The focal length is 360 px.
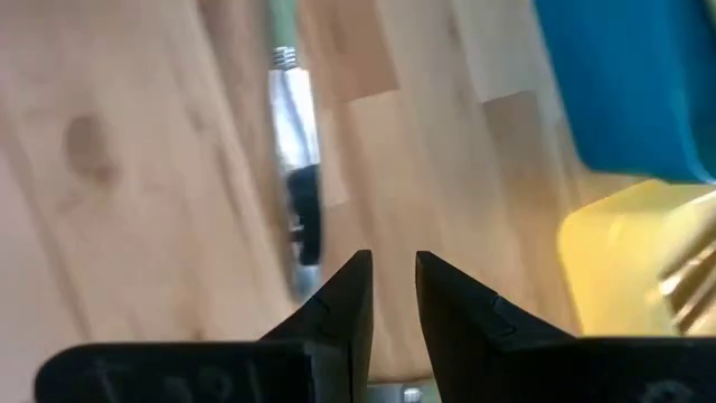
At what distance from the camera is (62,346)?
16.3 centimetres

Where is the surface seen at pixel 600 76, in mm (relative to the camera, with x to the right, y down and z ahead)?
(120, -63, 184)

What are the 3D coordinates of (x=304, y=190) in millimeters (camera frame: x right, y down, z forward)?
(-31, -5, 185)

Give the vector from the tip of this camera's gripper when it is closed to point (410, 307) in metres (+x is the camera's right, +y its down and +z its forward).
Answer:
(0.014, 0.039, 0.089)

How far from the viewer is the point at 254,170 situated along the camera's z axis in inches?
7.09

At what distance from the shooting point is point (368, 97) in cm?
19.2

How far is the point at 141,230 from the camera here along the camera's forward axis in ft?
0.555

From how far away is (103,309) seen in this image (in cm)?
16.6

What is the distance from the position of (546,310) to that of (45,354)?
258mm

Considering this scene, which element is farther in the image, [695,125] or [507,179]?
[695,125]

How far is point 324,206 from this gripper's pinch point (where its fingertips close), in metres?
0.086

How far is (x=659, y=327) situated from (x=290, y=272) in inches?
6.89

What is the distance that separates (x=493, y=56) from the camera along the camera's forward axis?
0.207 meters

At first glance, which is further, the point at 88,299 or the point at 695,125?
the point at 695,125

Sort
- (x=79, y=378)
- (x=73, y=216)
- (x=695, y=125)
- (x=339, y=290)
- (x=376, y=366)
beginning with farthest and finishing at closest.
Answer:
(x=695, y=125) > (x=376, y=366) > (x=73, y=216) > (x=339, y=290) > (x=79, y=378)

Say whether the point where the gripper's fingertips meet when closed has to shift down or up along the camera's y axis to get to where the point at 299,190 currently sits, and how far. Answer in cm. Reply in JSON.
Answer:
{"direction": "up", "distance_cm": 2.4}

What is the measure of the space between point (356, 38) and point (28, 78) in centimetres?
15.1

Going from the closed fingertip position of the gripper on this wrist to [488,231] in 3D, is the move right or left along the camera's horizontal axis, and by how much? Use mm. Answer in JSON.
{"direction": "right", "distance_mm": 60}

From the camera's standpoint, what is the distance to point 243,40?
178 mm

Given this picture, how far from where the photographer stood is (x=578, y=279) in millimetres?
208

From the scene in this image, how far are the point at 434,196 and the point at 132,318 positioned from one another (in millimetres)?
161

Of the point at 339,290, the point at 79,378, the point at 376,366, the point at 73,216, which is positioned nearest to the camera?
the point at 79,378

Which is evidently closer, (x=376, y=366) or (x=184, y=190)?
(x=184, y=190)

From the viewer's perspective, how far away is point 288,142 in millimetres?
183

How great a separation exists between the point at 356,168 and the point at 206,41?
95 mm

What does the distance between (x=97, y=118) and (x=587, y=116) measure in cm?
24.9

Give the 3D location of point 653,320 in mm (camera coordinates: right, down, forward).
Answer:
(132, 55, 165)
